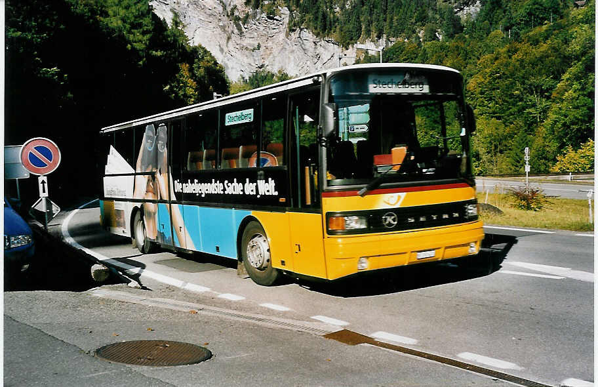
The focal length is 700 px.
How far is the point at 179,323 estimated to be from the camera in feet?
26.0

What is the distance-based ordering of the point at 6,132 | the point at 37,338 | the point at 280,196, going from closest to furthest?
the point at 37,338 → the point at 280,196 → the point at 6,132

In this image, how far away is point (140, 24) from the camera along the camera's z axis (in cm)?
6050

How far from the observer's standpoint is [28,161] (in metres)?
13.9

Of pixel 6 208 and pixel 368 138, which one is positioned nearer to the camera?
pixel 368 138

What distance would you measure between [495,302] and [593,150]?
5615 cm

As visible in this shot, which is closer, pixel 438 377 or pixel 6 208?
pixel 438 377

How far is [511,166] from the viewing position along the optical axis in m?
78.0

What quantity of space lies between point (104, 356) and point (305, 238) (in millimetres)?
3715

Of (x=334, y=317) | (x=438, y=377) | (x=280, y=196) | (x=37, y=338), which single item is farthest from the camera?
(x=280, y=196)

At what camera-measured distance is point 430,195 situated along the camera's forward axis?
9.41 m

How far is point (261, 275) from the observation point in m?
10.8

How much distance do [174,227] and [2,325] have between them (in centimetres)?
663

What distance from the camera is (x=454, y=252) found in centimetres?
966

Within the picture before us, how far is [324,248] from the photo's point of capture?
9.04 meters

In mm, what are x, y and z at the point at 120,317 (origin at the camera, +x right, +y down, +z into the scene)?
(-2085, 1448, 8180)

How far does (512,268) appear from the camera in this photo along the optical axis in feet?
38.3

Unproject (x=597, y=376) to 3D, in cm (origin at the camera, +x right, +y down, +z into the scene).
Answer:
(246, 151, 576)

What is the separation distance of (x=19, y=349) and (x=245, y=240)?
5069 mm

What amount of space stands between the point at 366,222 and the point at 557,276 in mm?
3712

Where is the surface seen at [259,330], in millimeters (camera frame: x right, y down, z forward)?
(-423, 1489, 7570)

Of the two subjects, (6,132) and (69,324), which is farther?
(6,132)

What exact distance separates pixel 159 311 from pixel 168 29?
62484 millimetres
